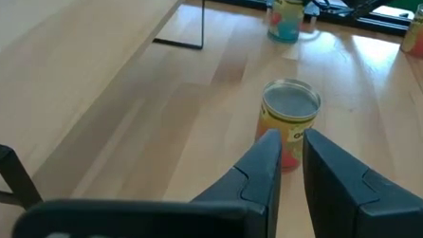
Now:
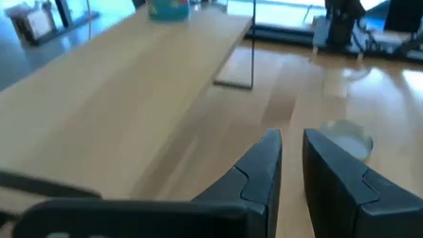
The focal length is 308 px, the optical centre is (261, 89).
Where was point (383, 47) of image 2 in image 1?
[336, 11]
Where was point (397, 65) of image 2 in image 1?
[348, 30]
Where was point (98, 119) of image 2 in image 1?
[17, 71]
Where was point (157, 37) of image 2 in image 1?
out of view
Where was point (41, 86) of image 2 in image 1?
out of view
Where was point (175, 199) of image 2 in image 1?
[117, 161]
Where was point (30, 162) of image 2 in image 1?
out of view
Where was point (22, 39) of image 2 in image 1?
out of view
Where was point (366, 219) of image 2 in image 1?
on the gripper
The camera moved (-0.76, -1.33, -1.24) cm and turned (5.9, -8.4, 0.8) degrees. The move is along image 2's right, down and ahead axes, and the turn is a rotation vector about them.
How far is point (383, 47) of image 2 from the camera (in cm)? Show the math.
In image 1: (336, 11)
Lens distortion: small
With the camera's turn undone = (336, 11) rotated by (-5.9, 8.4, -0.8) degrees = (383, 40)
Parallax in y = 40 - 47 = -7 px, too small to triangulate
Estimated depth ≈ 73.6 cm
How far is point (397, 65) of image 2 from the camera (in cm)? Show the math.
In image 1: (348, 30)
Lens distortion: small
With the camera's turn undone = (348, 30) rotated by (-5.9, 8.4, -0.8) degrees = (397, 59)
Parallax in y = 59 - 65 = -6 px, too small to triangulate
Estimated depth ≈ 70.9 cm
